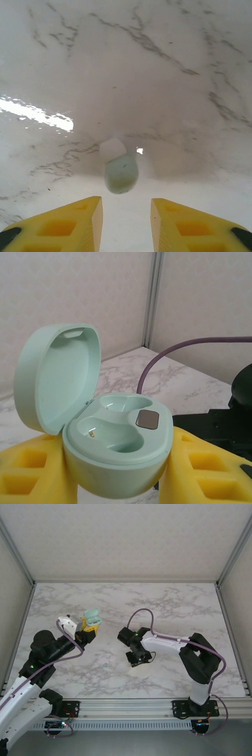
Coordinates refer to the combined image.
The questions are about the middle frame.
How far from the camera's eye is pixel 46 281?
0.55m

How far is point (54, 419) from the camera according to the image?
0.08m

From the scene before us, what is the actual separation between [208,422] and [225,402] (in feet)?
1.60

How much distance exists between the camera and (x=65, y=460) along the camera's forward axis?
0.241 ft

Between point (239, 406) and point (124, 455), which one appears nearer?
point (124, 455)

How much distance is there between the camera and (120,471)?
0.06 meters

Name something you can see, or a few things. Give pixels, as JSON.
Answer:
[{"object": "open charging case", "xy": [107, 446]}]

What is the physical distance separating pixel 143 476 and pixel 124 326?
83.9cm

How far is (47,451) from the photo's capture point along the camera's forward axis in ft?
0.23

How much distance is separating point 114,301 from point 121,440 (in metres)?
0.75

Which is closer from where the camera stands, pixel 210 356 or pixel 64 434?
pixel 64 434

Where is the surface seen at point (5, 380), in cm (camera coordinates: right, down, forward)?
(-35.9, 0.7, 58.9)

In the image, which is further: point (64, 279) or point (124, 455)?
point (64, 279)

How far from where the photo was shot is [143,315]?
0.93 metres

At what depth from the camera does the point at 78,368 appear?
10.7 centimetres

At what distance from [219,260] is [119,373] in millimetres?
502

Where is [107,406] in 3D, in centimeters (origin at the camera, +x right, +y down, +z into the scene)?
(-0.9, 1.5, 10.5)

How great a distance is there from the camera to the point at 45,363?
81 millimetres
